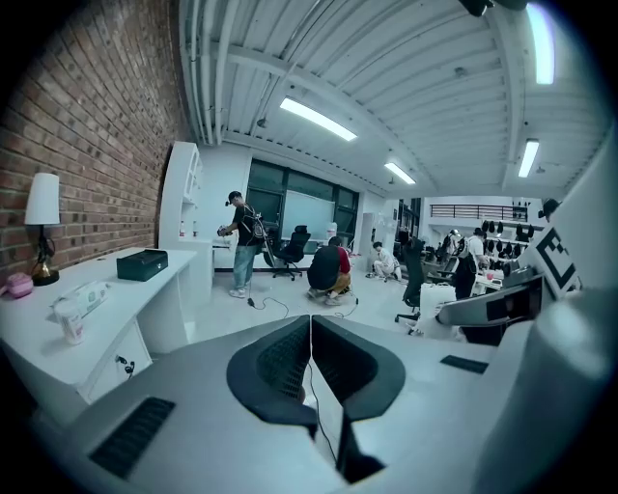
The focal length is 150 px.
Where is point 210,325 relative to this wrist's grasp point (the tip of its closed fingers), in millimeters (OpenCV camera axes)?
(-1030, 803, 1134)

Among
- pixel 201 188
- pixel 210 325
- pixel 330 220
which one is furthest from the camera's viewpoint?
pixel 330 220

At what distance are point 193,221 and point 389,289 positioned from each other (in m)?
4.07

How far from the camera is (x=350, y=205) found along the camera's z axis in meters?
4.77

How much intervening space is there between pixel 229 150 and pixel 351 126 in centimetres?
252.4

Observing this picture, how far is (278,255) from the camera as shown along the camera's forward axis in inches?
128.08

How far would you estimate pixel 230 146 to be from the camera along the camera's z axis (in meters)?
2.61

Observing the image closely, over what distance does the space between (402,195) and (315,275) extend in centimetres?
444.2

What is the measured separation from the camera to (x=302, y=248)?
3.39 metres

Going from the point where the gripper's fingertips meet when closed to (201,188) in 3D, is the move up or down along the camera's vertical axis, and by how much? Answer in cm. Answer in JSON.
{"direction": "up", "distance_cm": 114.4}

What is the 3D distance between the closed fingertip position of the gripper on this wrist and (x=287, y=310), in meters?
1.92

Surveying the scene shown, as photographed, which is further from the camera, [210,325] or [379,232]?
[379,232]

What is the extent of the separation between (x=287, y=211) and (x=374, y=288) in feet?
9.34

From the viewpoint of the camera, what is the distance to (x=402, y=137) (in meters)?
2.17

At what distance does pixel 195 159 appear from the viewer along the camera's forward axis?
1.56m

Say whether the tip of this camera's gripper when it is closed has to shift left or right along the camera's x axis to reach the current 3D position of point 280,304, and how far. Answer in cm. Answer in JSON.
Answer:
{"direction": "left", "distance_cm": 40.2}

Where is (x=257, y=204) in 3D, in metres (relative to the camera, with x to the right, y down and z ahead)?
(-1.260, -0.975, 3.450)

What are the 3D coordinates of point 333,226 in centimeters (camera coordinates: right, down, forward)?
(68.3, -47.3, 394.9)

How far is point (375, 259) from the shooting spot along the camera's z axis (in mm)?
4241

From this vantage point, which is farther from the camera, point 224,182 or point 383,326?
point 224,182

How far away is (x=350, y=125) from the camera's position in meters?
2.21

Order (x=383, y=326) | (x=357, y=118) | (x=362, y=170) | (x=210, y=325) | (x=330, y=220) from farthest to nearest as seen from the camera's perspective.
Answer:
(x=330, y=220) → (x=362, y=170) → (x=357, y=118) → (x=383, y=326) → (x=210, y=325)

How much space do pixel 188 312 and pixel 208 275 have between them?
653 mm

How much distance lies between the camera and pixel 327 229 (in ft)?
13.21

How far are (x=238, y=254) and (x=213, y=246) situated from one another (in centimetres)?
48.2

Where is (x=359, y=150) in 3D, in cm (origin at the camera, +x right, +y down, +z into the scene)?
(117.7, -213.5, 296.1)

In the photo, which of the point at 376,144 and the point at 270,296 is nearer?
the point at 270,296
